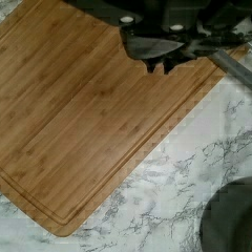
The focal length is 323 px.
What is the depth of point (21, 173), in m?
0.469
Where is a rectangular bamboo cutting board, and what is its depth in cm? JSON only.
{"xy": [75, 115], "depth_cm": 47.0}
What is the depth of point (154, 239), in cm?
46.6
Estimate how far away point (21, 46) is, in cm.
48.7
